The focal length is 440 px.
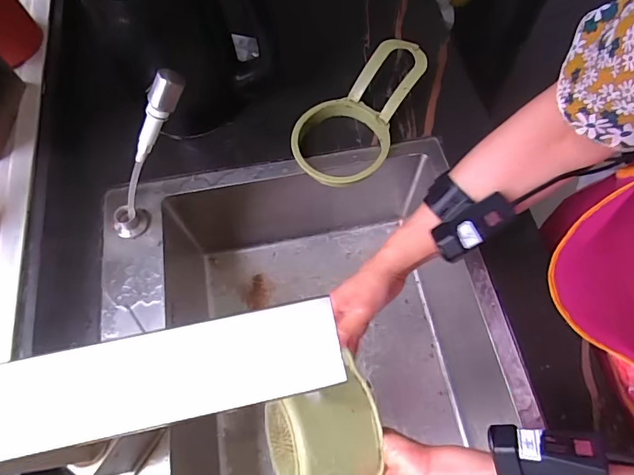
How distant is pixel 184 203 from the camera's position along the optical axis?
0.594m

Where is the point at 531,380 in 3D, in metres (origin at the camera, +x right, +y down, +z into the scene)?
(0.230, 0.152, 0.473)

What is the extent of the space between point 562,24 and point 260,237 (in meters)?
0.843

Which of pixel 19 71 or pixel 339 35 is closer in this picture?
pixel 19 71

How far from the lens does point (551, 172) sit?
38.7 cm

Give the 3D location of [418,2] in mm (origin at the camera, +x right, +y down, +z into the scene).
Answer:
(254, -590, 1061)

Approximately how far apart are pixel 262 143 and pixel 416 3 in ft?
2.310

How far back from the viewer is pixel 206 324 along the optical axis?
0.513 ft

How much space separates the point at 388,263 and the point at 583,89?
0.227 meters

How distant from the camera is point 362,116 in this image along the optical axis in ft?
1.976

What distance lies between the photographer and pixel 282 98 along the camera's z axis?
614 mm

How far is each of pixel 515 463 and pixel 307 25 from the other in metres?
0.818

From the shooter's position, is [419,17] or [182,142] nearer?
[182,142]

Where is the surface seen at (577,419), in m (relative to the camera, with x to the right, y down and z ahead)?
(0.268, 0.186, 0.456)

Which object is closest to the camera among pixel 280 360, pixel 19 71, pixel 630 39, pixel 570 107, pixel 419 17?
pixel 280 360

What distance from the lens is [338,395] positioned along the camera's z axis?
0.427 m

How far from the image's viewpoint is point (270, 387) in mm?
147

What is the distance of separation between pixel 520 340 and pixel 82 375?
46.3 centimetres

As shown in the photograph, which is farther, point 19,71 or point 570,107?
point 19,71

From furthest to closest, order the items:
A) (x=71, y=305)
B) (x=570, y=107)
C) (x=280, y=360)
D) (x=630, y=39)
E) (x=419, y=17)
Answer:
1. (x=419, y=17)
2. (x=71, y=305)
3. (x=570, y=107)
4. (x=630, y=39)
5. (x=280, y=360)

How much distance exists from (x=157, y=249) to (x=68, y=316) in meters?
0.116

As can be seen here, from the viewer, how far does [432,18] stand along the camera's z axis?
3.703 ft

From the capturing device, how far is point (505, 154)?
1.311ft
